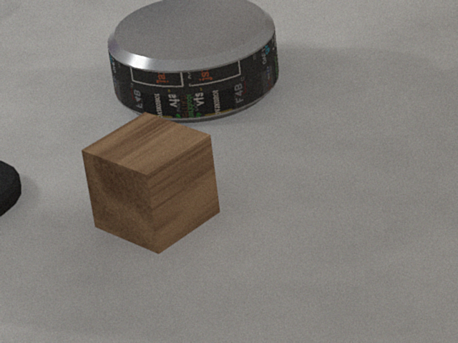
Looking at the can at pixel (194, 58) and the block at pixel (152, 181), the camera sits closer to the block.
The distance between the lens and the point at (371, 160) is 26.0 in.
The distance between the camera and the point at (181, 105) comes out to 27.6 in.
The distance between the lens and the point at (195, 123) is 27.9 in.
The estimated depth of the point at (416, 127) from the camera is 26.9 in.
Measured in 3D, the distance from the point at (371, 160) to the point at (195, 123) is 3.8 in.
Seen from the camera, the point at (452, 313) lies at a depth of 21.9 in.
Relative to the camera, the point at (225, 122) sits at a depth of 27.8 in.
